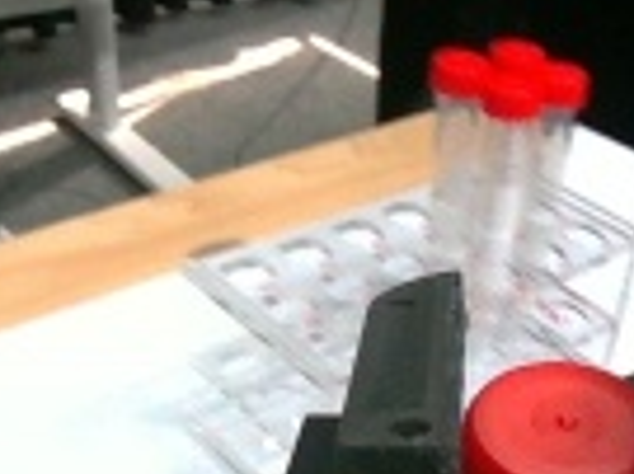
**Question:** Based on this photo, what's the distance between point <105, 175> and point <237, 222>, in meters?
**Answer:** Around 1.329 meters.

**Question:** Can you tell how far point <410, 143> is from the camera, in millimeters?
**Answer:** I'd estimate 654 millimeters.

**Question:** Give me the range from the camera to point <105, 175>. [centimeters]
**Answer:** Its depth is about 184.7 centimeters.

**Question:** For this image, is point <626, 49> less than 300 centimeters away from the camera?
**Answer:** Yep

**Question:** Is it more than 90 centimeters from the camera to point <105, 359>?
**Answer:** Nope

